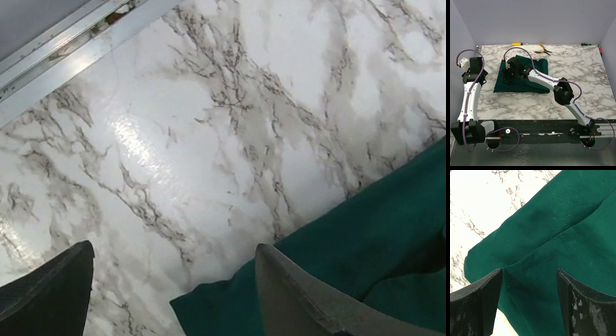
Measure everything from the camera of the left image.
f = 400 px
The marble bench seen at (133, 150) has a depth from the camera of 33.5 centimeters.
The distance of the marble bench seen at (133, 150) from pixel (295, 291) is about 26.0 centimeters.
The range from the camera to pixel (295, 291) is 9.6 centimeters.
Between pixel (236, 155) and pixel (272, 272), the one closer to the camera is pixel (272, 272).
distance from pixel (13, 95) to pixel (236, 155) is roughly 19.4 centimeters
